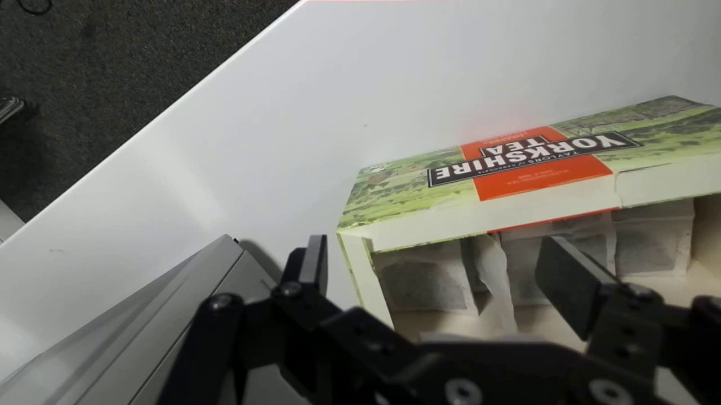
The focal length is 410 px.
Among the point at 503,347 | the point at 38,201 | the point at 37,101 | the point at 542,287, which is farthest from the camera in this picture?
the point at 38,201

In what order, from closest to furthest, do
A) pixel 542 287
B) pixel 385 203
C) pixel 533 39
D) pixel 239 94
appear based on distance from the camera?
pixel 542 287 < pixel 385 203 < pixel 533 39 < pixel 239 94

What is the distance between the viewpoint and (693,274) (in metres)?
0.307

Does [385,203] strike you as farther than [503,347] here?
Yes

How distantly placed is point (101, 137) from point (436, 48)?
1391 millimetres

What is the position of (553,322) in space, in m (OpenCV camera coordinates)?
(0.147, 0.089, 0.312)

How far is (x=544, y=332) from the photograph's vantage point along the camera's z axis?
30.7 centimetres

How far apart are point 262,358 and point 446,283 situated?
0.765ft

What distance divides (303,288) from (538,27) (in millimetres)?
278

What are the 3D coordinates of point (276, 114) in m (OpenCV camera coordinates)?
(-0.071, -0.076, 0.349)

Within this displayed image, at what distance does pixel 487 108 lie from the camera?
328mm

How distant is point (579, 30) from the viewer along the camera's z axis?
0.297 metres

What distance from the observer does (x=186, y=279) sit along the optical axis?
1.057 feet

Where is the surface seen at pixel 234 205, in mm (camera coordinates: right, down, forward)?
(-119, 1, 394)

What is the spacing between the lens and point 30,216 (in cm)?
154.1

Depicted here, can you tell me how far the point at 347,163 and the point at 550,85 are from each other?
17.3 centimetres

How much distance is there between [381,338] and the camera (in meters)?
0.088

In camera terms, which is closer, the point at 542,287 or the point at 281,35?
the point at 542,287

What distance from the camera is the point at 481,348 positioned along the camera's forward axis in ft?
0.311

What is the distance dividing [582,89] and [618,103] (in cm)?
3.0

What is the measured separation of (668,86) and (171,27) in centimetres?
123.3

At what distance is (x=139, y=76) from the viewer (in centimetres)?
125.5
